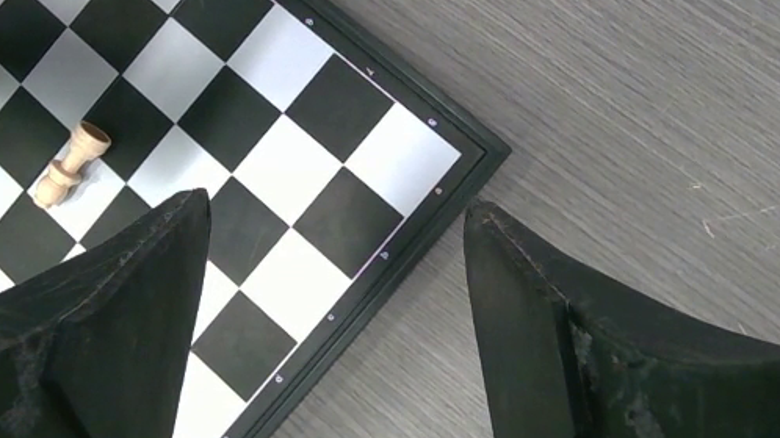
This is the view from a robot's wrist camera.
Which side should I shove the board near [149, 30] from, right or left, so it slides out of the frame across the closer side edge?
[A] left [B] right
[B]
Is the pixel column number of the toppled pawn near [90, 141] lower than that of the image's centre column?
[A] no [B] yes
[B]
